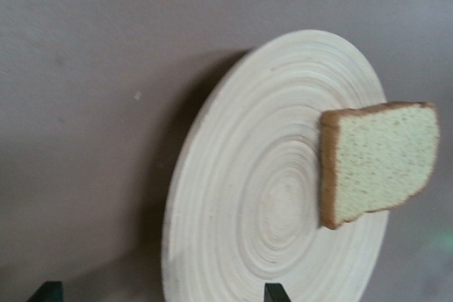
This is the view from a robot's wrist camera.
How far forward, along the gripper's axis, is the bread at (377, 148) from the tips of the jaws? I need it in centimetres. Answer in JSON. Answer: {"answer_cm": 16.5}
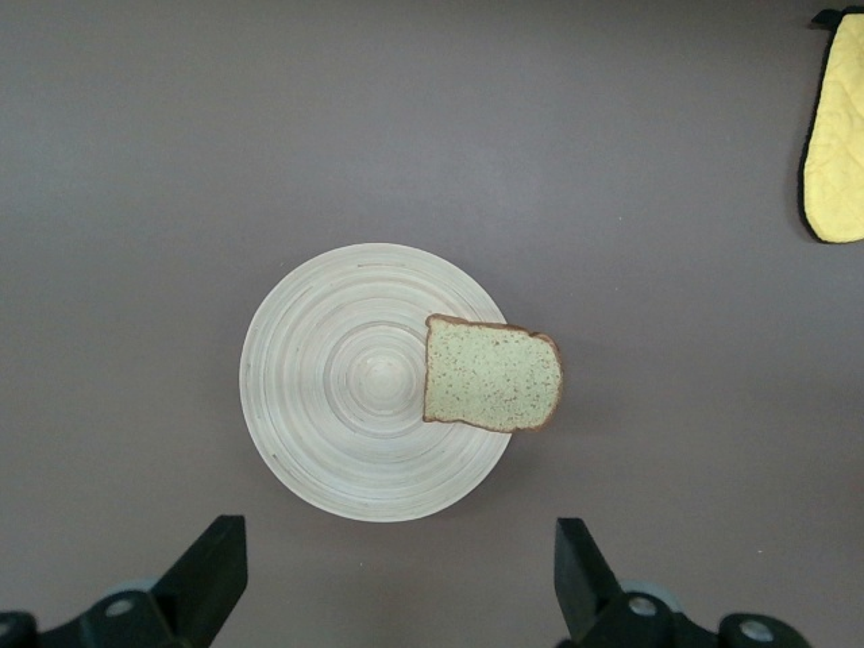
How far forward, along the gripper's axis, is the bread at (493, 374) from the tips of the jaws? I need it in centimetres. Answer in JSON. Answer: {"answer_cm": 36.5}
